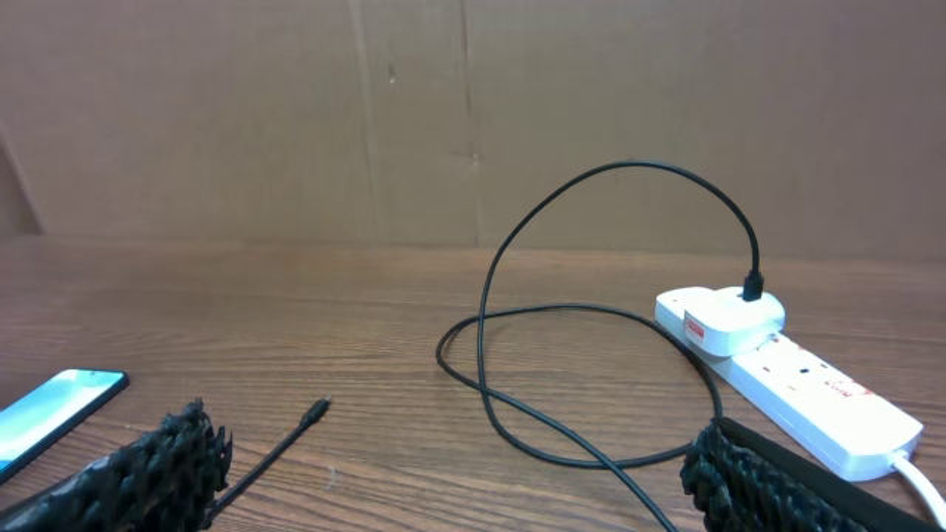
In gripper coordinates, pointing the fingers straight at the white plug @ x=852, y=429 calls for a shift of 0.236 meters to the right and 0.144 meters down.
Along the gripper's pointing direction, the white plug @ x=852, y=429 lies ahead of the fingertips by 0.155 meters.
